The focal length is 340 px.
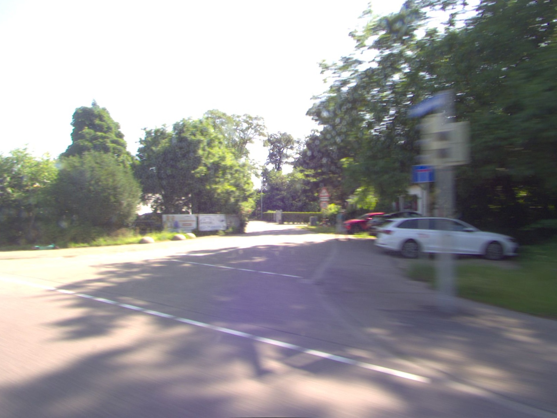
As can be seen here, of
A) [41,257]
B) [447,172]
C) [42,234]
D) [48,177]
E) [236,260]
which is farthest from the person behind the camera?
[48,177]

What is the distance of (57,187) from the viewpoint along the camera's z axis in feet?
62.3

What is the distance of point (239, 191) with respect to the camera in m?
26.9

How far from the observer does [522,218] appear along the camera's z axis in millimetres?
17993

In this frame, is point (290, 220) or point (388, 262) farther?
point (290, 220)

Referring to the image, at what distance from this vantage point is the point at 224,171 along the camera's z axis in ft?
87.0

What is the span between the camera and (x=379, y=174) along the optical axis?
13.9 metres

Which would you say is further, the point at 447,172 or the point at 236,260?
the point at 236,260

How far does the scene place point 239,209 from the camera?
27.6 metres

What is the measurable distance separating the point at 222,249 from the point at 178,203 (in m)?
14.3

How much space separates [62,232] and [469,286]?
19.2m

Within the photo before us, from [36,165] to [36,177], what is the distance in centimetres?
74

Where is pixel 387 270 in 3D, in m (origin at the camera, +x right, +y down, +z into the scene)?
(3.06, 1.66, 9.61)

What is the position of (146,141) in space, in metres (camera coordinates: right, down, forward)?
(-11.29, -5.48, 29.01)

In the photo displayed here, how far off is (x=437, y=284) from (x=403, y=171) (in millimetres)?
7898

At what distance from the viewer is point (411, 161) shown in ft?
48.4

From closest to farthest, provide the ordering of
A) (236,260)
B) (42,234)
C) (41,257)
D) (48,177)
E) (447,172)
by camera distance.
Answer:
(447,172), (236,260), (41,257), (42,234), (48,177)

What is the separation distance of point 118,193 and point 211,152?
29.0 ft

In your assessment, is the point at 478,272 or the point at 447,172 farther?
the point at 478,272

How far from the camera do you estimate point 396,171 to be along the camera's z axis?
45.4ft

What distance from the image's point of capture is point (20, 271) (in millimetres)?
9303

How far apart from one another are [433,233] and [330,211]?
26.6 m

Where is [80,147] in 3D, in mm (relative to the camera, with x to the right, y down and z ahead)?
(-13826, -4128, 23545)
